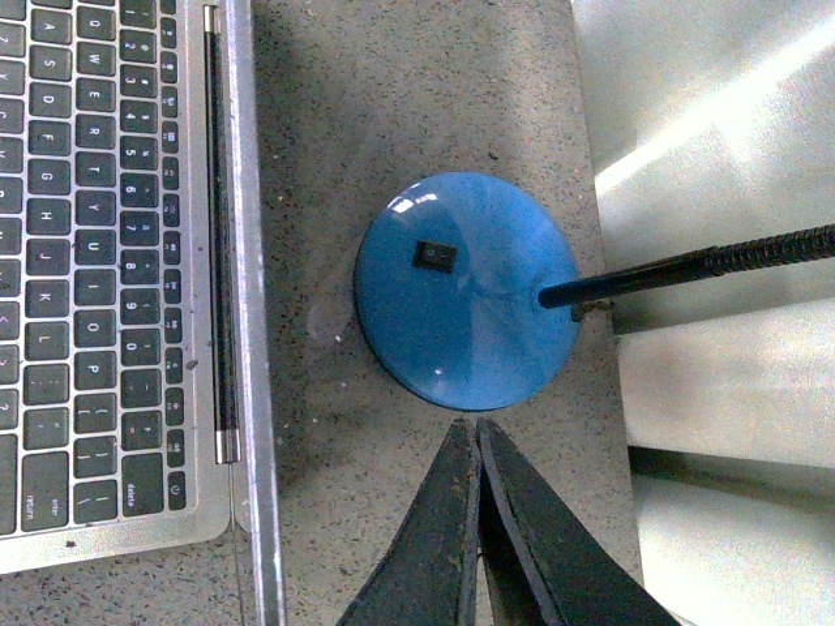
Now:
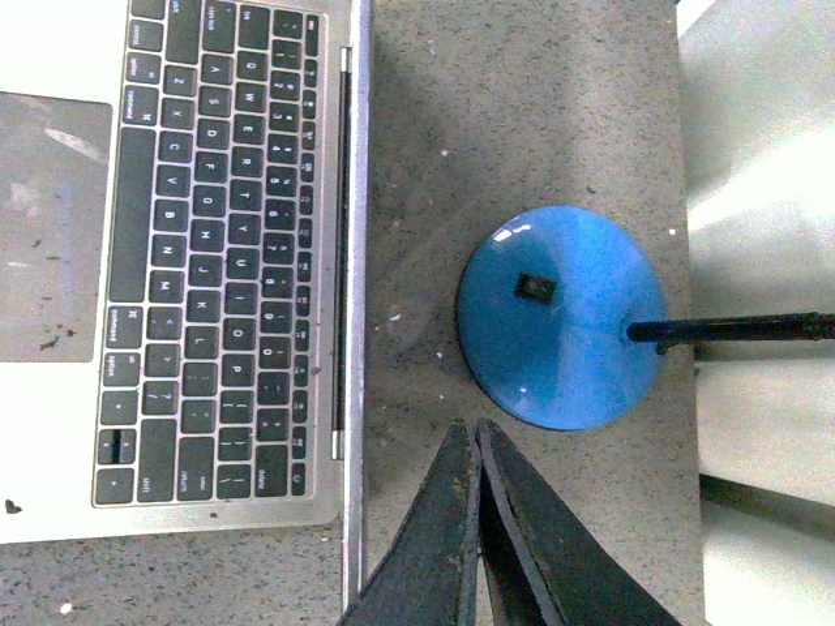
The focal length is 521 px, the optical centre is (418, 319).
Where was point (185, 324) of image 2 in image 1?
[25, 320]
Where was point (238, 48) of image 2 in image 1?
[77, 4]
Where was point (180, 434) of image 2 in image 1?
[23, 451]
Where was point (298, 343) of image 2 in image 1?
[168, 334]
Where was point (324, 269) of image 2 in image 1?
[196, 249]
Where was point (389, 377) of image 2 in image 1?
[282, 367]
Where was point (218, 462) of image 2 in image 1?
[74, 480]
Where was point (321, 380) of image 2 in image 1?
[199, 374]
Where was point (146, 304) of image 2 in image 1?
out of view
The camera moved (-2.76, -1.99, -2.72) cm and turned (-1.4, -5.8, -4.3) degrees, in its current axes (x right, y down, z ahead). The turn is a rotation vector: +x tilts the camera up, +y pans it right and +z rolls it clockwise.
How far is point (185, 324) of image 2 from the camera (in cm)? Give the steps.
In image 1: (25, 320)
Lens distortion: small
With the camera's turn undone = (25, 320) rotated by (1.4, 5.8, 4.3) degrees = (103, 282)
Shift in x = 103 − 185 = -82 px
Pixels from centre = 103 − 418 = -315 px
Depth = (focal length × move right − pixels from centre × move ahead) ÷ shift = (521 × (-2.76) − (-315) × (-2.72)) ÷ (-82) = (-1437.96 − 856.8) ÷ (-82) = -2294.76 ÷ (-82) = 28.0 cm
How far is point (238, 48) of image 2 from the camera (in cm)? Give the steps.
In image 1: (77, 4)
Lens distortion: small
With the camera's turn undone = (77, 4) rotated by (1.4, 5.8, 4.3) degrees = (167, -17)
Shift in x = 167 − 238 = -71 px
Pixels from centre = 167 − 418 = -251 px
Depth = (focal length × move right − pixels from centre × move ahead) ÷ shift = (521 × (-2.76) − (-251) × (-2.72)) ÷ (-71) = (-1437.96 − 682.72) ÷ (-71) = -2120.68 ÷ (-71) = 29.9 cm
